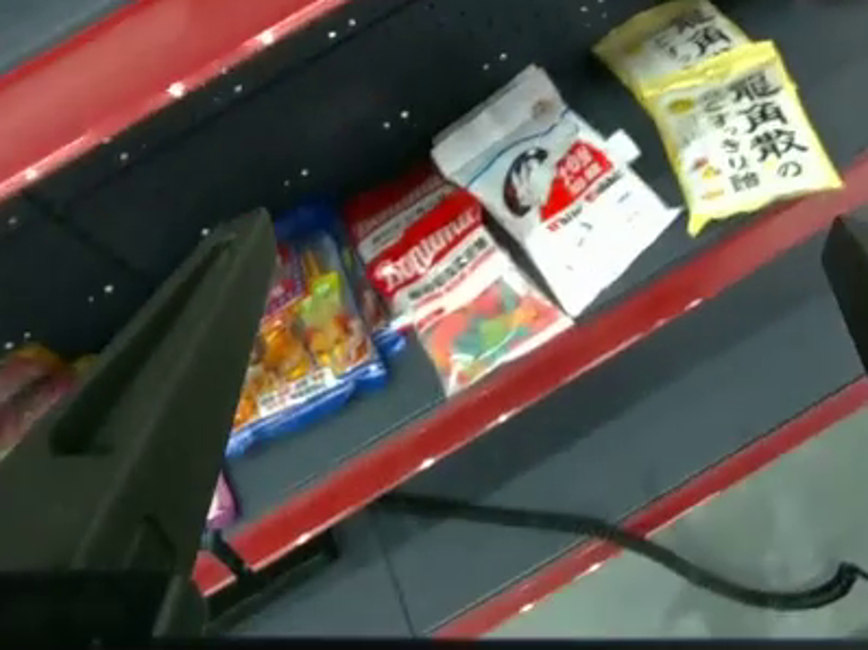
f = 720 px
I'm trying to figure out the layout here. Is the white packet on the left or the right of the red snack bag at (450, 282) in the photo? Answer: right
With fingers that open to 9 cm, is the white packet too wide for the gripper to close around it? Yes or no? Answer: yes
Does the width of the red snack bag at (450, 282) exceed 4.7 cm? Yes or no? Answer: yes
